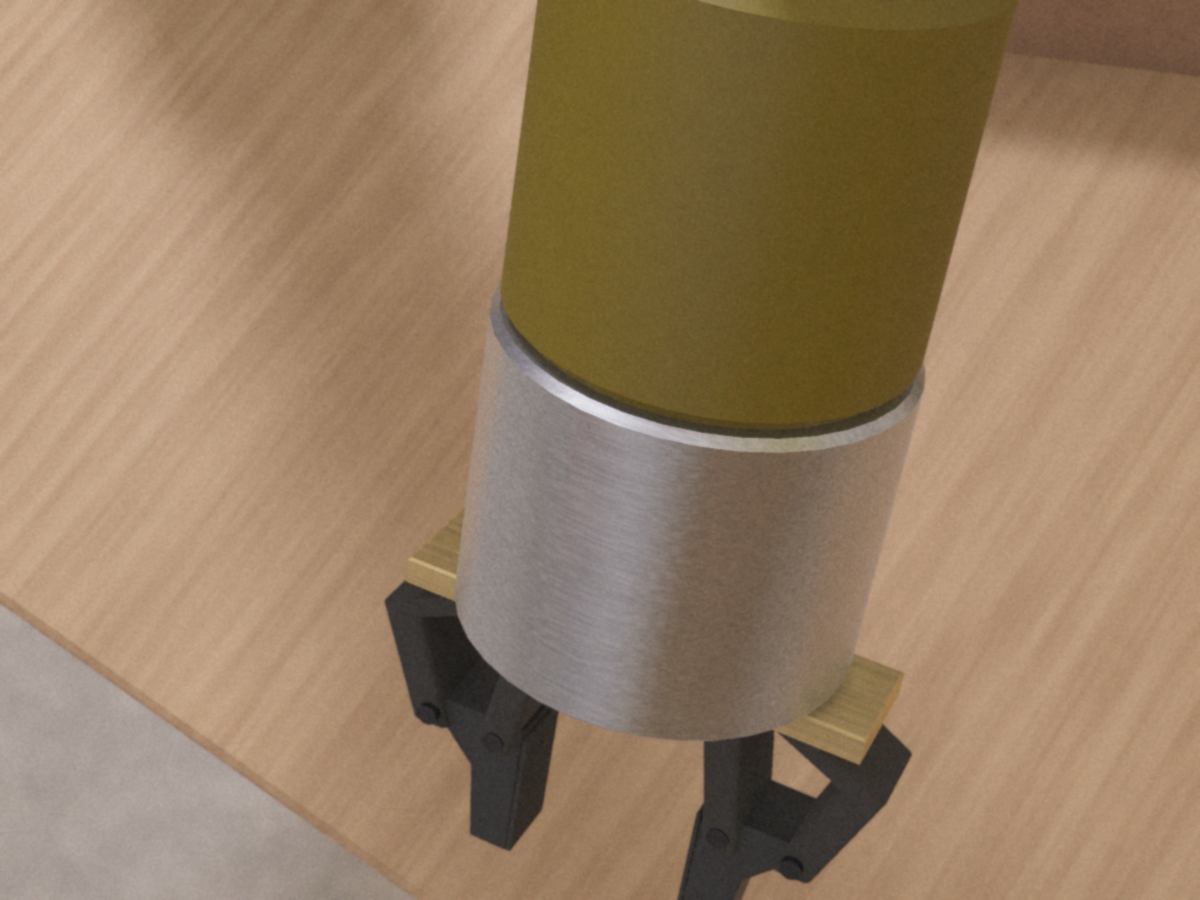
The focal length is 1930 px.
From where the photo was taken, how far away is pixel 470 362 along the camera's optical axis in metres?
0.566

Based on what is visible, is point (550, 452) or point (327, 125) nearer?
point (550, 452)

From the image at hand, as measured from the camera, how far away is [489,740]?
1.249 feet

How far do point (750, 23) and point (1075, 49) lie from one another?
35.6 cm

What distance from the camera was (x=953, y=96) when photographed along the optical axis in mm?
282

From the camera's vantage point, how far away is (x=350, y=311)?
0.571m

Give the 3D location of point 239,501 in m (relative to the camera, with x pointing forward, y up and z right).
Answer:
(0.552, -0.015, -0.103)

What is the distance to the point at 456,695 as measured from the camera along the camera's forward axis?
387 millimetres

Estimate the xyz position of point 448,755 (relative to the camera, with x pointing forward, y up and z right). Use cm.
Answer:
(52.9, -8.4, -4.2)

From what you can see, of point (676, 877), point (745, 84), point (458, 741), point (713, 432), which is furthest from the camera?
point (676, 877)

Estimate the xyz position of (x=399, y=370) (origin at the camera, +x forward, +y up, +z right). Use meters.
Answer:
(0.565, 0.023, -0.059)

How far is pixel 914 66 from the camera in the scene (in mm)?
273

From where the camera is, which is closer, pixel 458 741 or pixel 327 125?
pixel 458 741

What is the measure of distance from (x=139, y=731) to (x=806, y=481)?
46.49 inches

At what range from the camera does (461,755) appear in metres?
0.529

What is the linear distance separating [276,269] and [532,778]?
9.21 inches

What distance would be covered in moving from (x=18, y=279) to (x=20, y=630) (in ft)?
3.008

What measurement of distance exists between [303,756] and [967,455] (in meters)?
0.207

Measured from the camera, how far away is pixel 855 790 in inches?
13.75

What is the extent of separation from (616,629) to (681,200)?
7.7 cm

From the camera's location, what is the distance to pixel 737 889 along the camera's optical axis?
14.76 inches

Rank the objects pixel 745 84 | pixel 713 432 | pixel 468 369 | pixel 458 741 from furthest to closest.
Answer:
1. pixel 468 369
2. pixel 458 741
3. pixel 713 432
4. pixel 745 84

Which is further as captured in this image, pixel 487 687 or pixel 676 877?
pixel 676 877
